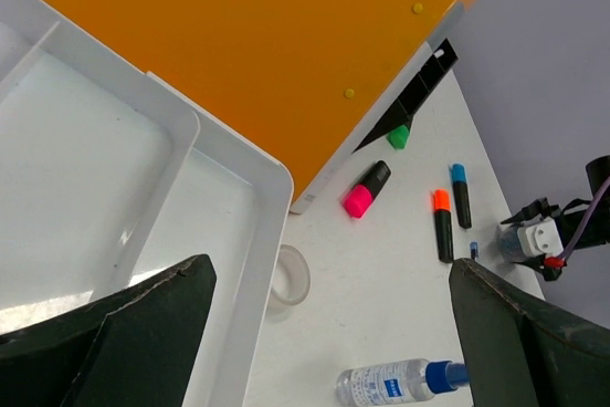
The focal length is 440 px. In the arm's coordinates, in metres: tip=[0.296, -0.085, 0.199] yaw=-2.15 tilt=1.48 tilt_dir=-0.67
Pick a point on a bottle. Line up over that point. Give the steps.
Bottle: at (413, 379)
Spot straight below the gripper: (122, 358)
Gap right in the picture ~ 0.185 m
Gap up in the picture ~ 0.005 m (as if seen from straight overhead; perspective puts the point's pixel below the landing spot)
Picture right, in the arm's axes = (cos(yaw), sin(yaw)) = (cos(-2.15), sin(-2.15)) = (-0.547, -0.837)
Picture up, in the arm's axes = (-sin(yaw), cos(yaw)) = (0.837, -0.547)
Move = gap right * picture right + gap up * picture up = 0.185 * (-0.547, -0.837) + 0.005 * (0.837, -0.547) = (-0.097, -0.158) m
New position = tip + move = (0.296, -0.085) + (-0.097, -0.158) = (0.199, -0.243) m
Length of the move = sqrt((-0.097)**2 + (-0.158)**2) = 0.185 m
Already lined up (within 0.02 m)? 0.185 >= 0.02, so no
